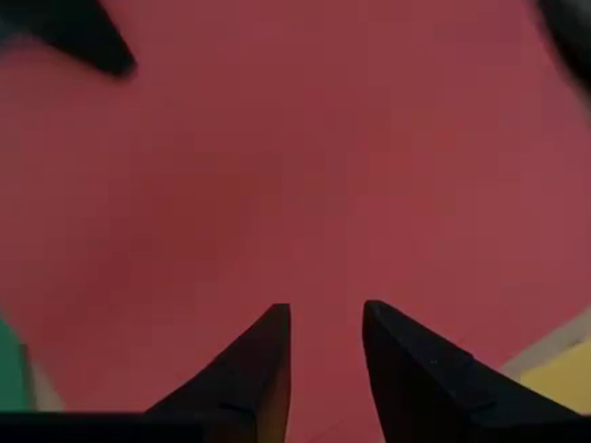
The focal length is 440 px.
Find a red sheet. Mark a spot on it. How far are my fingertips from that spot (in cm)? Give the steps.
Where the fingertips would meet: at (324, 320), depth ≈ 10.9 cm
Red sheet: at (102, 182), depth ≈ 21.8 cm
Forward = object depth − fingertip depth = 21.8 − 10.9 = 10.9 cm
Right of the fingertips ≈ -10.0 cm
Down from the fingertips ≈ -5.0 cm
Straight-line distance = √(forward² + right² + down²) = √(10.9² + (-10.0)² + (-5.0)²) = 15.6 cm
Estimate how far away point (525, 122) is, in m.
0.246
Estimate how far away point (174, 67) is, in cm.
21.2
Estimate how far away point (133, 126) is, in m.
0.213
